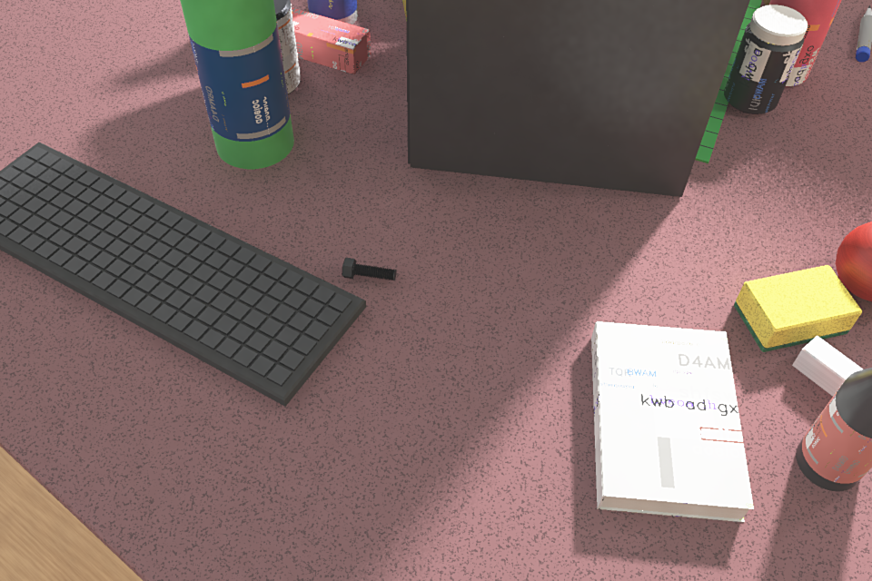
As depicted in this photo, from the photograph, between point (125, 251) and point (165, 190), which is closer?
point (125, 251)

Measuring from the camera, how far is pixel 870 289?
0.80 meters

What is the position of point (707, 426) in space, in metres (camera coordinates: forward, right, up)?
(0.715, 0.229, -0.115)

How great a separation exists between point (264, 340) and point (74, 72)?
0.50 m

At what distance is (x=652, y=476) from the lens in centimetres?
68.5

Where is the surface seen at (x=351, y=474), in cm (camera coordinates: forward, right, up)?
(70.9, -7.0, -15.4)

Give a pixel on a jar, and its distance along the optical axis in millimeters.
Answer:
(765, 59), 944 millimeters

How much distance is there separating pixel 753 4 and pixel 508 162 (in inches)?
19.55

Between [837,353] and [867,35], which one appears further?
[867,35]

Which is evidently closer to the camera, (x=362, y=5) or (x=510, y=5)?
(x=510, y=5)

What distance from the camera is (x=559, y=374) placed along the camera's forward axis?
0.78 metres

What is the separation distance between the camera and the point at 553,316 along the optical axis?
81.7cm

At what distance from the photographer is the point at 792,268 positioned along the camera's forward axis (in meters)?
0.86

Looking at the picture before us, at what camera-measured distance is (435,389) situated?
762mm

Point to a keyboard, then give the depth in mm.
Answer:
[172,272], 820 mm

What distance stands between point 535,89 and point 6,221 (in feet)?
1.80

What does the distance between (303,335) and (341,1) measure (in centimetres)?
50.7

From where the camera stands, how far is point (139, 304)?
79.5 centimetres

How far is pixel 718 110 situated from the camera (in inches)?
39.83
